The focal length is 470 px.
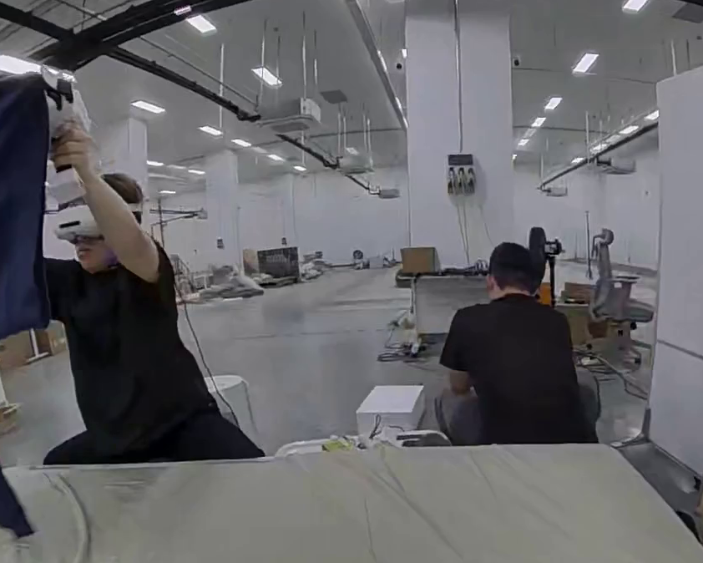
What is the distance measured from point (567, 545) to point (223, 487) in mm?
801

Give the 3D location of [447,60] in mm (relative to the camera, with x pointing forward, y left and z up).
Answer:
(4410, -828, 2229)

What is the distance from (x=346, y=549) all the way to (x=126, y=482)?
0.720 m

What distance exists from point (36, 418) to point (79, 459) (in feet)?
11.079

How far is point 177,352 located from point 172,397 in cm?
13.8

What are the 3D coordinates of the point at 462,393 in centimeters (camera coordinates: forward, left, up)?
(163.3, -39.9, -39.5)

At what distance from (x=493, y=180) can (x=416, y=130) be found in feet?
2.851

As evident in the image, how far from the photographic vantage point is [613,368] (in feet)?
10.936

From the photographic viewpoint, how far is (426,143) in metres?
4.461

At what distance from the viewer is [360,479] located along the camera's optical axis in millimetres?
1023

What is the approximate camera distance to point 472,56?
14.339 feet

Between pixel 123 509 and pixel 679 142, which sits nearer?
pixel 123 509

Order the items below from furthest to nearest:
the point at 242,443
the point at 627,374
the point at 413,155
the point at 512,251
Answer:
the point at 413,155
the point at 627,374
the point at 512,251
the point at 242,443

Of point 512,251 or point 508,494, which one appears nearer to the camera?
point 508,494

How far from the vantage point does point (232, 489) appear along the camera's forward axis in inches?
40.91

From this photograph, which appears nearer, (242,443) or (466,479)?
(466,479)

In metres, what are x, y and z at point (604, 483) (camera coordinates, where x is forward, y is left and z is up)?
(0.878, -0.565, -0.432)

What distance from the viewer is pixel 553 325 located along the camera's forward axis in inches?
59.30

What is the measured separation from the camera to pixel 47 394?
15.316 feet

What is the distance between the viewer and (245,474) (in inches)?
43.70

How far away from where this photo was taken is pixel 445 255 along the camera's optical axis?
4475 mm

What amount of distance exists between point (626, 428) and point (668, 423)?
0.584 meters

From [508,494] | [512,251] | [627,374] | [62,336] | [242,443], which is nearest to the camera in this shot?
[508,494]
